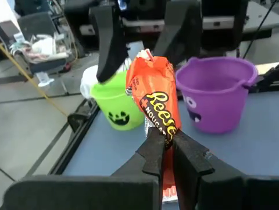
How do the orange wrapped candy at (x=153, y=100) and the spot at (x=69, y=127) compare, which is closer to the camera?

the orange wrapped candy at (x=153, y=100)

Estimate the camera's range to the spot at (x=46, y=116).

2544 mm

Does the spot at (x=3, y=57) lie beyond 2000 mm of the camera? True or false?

true

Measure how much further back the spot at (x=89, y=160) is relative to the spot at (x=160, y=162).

381 mm

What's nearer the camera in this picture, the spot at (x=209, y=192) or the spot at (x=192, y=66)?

the spot at (x=209, y=192)

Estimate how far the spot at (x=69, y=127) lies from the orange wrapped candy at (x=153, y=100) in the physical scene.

2237 mm

